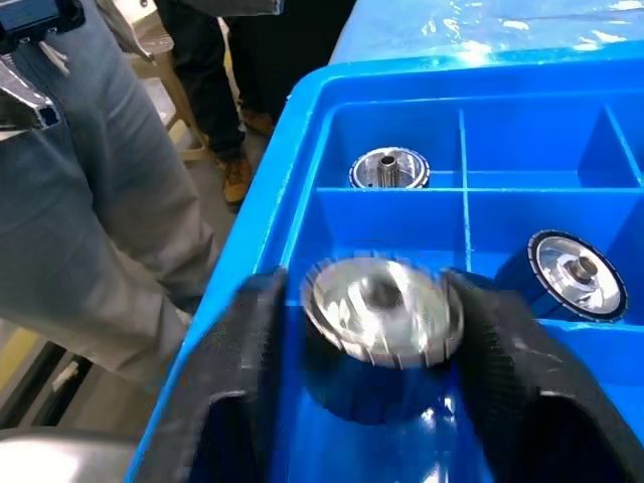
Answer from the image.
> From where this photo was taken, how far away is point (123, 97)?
47.3 centimetres, roughly.
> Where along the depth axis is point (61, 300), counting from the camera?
That's 49.2 centimetres.
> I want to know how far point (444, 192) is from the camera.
Estimated at 13.5 centimetres.
